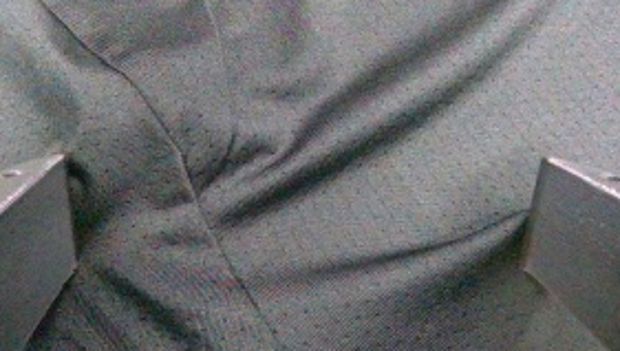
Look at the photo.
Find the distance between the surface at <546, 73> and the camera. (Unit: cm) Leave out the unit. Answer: 12.8
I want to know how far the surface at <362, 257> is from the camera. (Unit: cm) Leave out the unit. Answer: 11.0
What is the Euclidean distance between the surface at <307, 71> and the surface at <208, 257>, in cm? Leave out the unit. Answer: 5.6
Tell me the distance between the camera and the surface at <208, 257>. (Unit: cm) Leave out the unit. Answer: 11.0
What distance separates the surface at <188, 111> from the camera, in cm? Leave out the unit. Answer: 12.3
